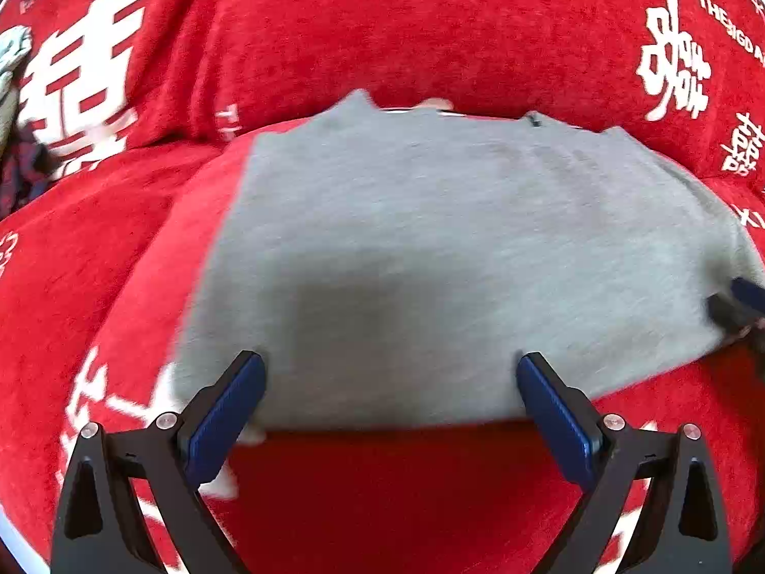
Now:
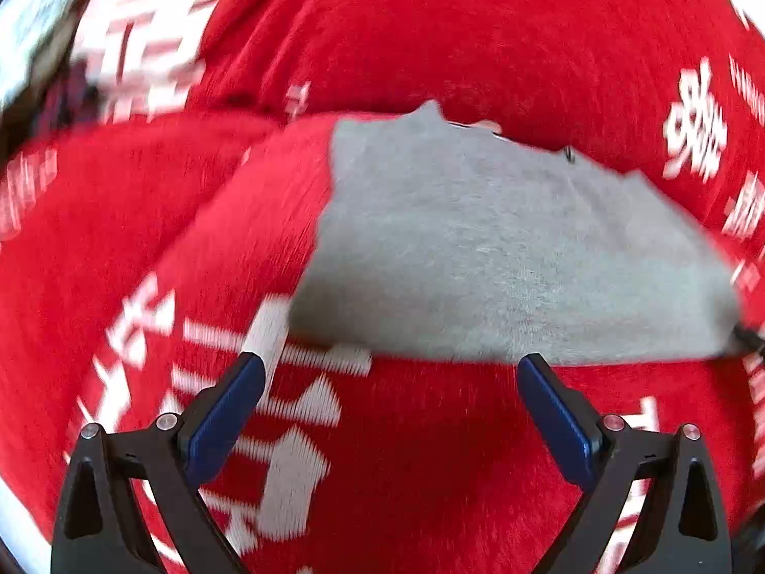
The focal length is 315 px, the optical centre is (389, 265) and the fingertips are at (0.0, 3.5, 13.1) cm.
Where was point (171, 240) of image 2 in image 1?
[112, 300]
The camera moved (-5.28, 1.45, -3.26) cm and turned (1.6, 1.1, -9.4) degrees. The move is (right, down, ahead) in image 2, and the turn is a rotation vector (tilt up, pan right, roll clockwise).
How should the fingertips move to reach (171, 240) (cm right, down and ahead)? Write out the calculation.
In image 1: (112, 300)
Lens distortion: too large to triangulate
Estimated depth ≈ 19.8 cm
Right of the camera ≈ -16.6 cm
Down from the camera ≈ -1.8 cm
Offset = (right, down, depth) − fingertips = (-16.6, -1.8, 19.8) − (0.0, 3.5, 13.1) = (-16.6, -5.3, 6.7) cm
Between the fingers? no
